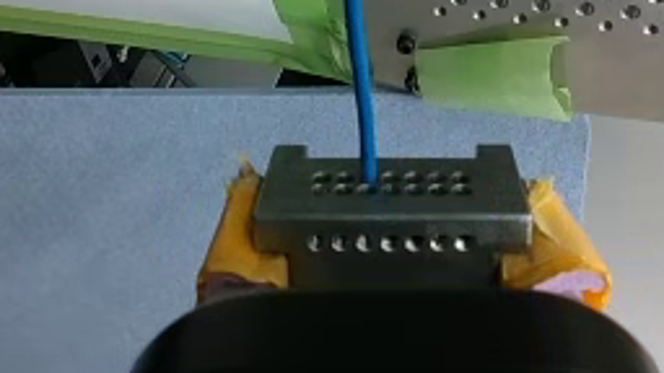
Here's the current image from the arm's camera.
true length of the green tape at (501, 76): 3.0 in
the green tape at (501, 76) camera distance: 15.8 in
